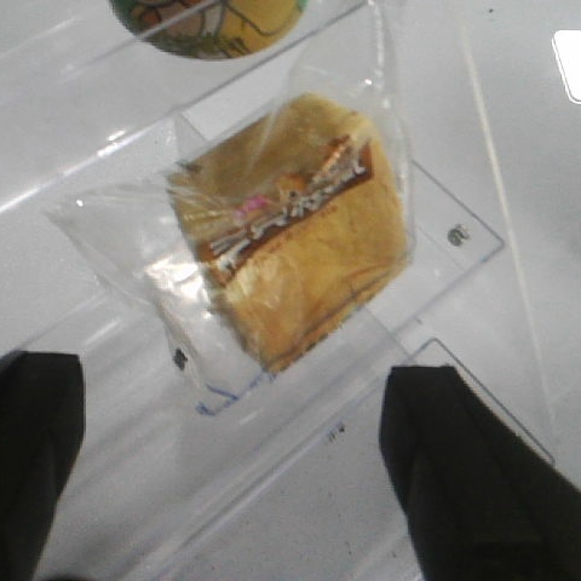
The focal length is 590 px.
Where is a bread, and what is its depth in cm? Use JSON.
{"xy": [294, 229], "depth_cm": 18.7}
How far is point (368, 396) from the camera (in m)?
0.333
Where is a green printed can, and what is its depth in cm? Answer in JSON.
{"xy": [212, 24], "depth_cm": 16.8}
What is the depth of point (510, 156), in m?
0.415
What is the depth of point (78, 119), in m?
0.423
